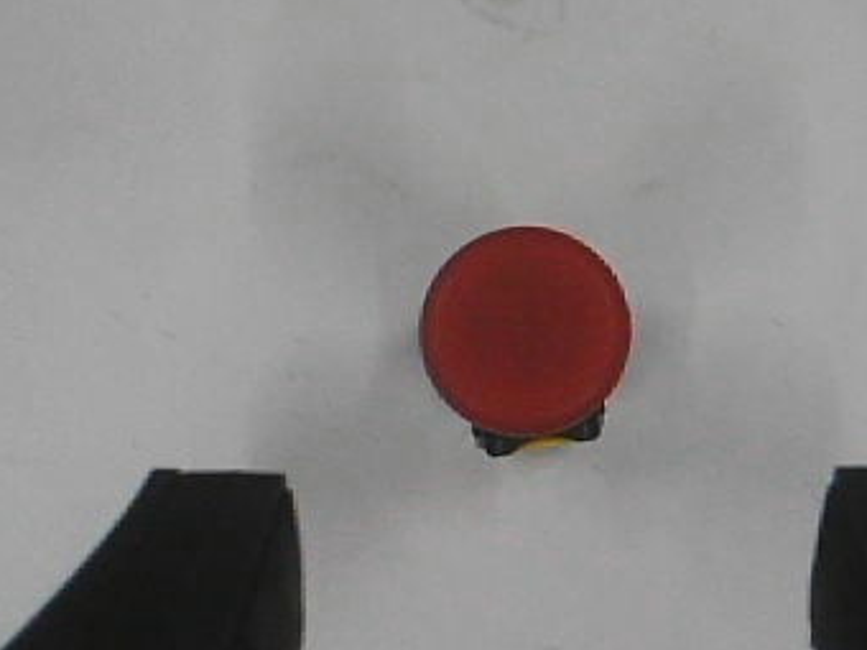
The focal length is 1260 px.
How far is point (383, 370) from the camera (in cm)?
30.3
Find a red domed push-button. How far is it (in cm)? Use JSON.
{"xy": [526, 317], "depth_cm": 22.9}
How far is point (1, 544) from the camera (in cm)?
29.2
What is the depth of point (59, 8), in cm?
31.6
